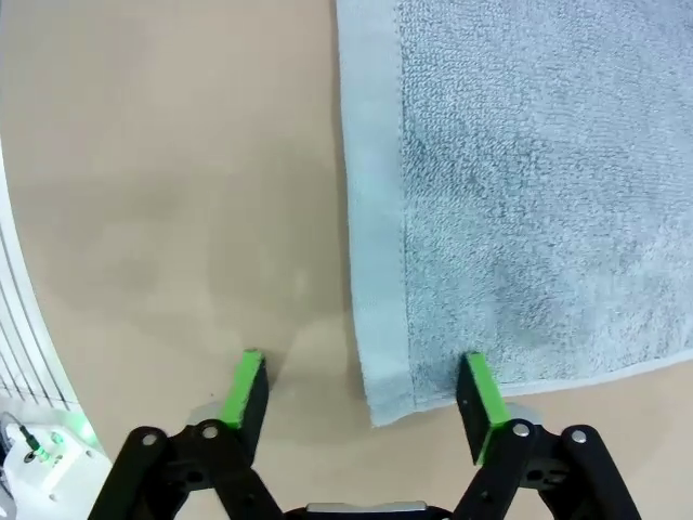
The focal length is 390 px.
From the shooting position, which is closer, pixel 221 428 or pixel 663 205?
pixel 221 428

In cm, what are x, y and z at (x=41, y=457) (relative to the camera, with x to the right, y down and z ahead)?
(-35.7, 21.9, 31.4)

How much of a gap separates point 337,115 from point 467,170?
43 mm

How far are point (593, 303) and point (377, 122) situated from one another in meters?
0.107

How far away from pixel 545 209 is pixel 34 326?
1.466 ft

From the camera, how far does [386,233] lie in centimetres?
12.4

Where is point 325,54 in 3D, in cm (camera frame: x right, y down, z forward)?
(-0.7, -6.3, 10.3)

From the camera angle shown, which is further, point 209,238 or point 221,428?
point 209,238

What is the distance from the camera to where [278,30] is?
0.329 feet

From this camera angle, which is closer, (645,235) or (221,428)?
(221,428)

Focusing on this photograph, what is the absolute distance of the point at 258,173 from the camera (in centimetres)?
11.7

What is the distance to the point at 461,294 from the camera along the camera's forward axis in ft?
0.433

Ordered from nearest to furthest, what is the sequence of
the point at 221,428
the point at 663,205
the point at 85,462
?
the point at 221,428, the point at 663,205, the point at 85,462

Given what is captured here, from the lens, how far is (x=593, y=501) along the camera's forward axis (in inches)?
2.63

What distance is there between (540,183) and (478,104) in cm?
3.3

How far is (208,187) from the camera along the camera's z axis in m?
0.119

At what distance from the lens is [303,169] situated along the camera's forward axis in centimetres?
11.7

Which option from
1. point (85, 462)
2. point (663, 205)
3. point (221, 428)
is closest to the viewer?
point (221, 428)

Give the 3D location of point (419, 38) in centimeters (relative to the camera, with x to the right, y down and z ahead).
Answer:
(2.1, -6.8, 10.1)

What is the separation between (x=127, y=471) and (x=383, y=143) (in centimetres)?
11.4

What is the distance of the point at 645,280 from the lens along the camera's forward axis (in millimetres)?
129

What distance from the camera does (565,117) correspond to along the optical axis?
0.107m
